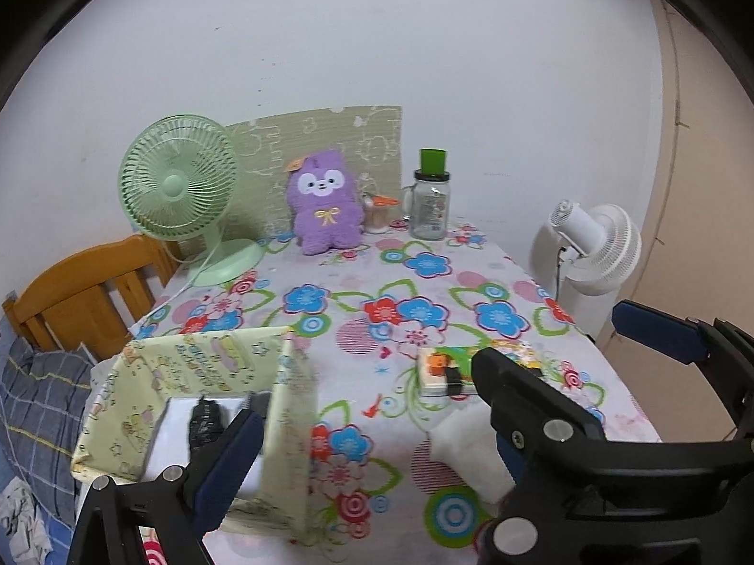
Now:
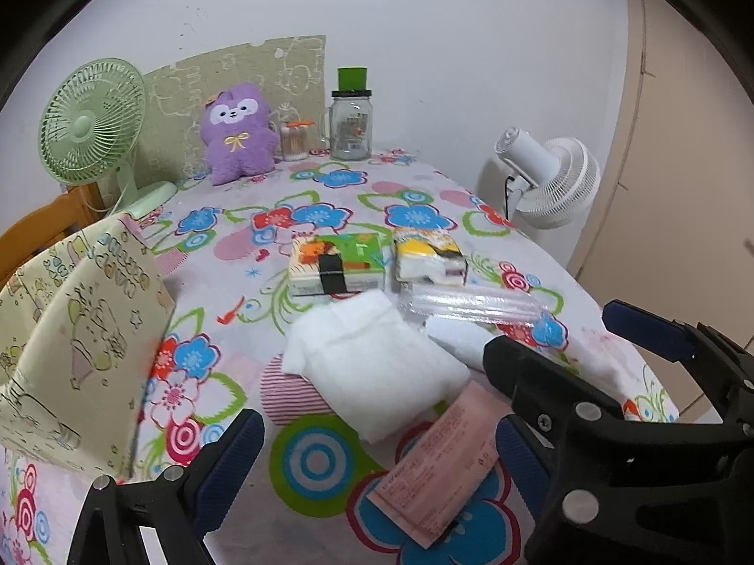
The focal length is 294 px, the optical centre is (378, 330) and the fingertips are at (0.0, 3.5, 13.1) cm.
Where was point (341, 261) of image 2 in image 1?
[459, 375]
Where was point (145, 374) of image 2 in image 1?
[309, 457]
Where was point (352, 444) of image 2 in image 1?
[475, 503]
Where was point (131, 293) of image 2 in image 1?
[304, 400]
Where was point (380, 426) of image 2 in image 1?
[499, 493]
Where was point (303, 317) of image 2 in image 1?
[444, 422]
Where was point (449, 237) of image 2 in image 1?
[532, 351]
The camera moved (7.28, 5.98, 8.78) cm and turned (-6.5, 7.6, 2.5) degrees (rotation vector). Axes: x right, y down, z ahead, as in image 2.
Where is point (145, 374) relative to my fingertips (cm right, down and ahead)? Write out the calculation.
In image 1: (309, 457)
Lens distortion: too large to triangulate
Depth: about 15.4 cm
Right of the camera: about -16.0 cm
Down from the camera: about 3.0 cm
Offset = (right, down, depth) - fingertips = (-16.0, 3.0, 15.4) - (0.0, 3.5, 13.1) = (-16.0, -0.5, 2.3) cm
Between the fingers? no
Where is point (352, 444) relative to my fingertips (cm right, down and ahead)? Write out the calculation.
In image 1: (475, 503)
Lens distortion: too large to triangulate
Depth: about 14.6 cm
Right of the camera: about -1.3 cm
Down from the camera: about 6.0 cm
Offset = (right, down, depth) - fingertips = (-1.3, 6.0, 14.6) - (0.0, 3.5, 13.1) = (-1.3, 2.5, 1.5) cm
Between the fingers? no
